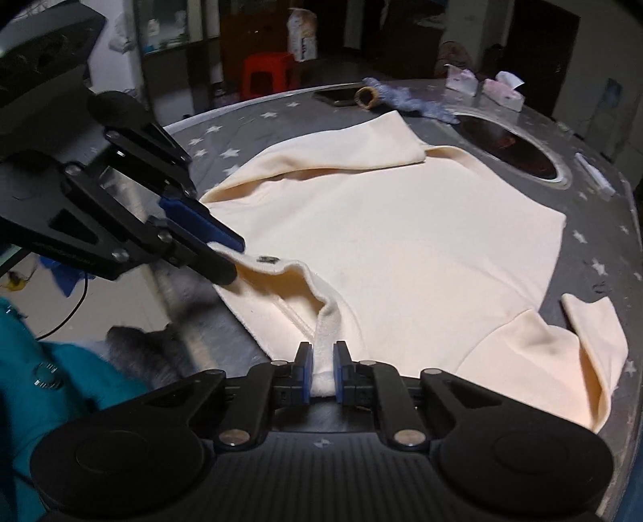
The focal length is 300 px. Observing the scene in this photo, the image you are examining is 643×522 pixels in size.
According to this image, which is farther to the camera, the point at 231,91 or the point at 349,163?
the point at 231,91

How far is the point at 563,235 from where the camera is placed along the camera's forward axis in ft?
0.922

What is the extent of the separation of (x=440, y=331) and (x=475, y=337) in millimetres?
27

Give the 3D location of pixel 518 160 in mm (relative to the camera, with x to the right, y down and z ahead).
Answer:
(342, -204, 407)

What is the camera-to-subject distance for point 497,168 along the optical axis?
0.365 m

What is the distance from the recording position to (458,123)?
46.6 cm

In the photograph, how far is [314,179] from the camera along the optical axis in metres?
0.274

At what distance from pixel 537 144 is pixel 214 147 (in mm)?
657

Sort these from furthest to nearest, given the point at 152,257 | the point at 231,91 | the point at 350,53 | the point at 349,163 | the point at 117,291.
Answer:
the point at 350,53, the point at 231,91, the point at 117,291, the point at 349,163, the point at 152,257

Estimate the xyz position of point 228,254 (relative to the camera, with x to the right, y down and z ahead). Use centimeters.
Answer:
(-5.6, -1.4, 17.2)

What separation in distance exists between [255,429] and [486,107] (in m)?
0.849

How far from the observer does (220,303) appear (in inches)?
7.89

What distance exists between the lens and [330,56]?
3707mm

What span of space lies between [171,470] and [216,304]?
166 millimetres

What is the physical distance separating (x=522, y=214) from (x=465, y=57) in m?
4.220

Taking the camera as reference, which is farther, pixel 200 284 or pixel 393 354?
pixel 200 284

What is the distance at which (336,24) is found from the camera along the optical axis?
353.2cm

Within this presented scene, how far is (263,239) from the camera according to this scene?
22.6cm

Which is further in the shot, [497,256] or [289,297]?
[497,256]

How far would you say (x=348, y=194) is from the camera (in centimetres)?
26.6

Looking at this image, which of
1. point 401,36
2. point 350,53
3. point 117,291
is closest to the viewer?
point 117,291

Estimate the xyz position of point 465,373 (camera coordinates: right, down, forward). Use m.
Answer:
(0.091, 0.060, 0.165)

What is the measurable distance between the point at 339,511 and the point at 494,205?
33.2 cm
